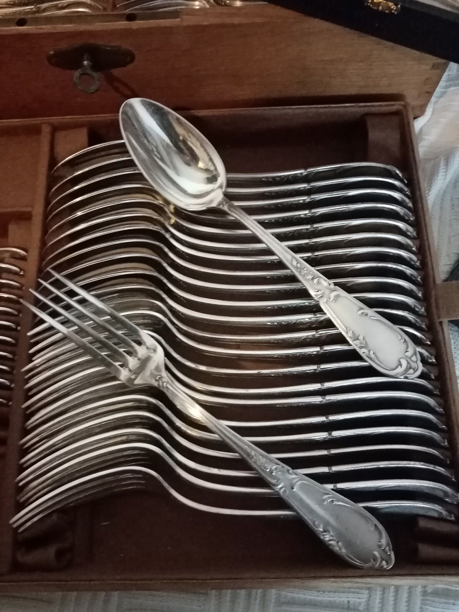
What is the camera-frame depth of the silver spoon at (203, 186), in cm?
24.8
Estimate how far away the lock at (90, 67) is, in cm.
25.1
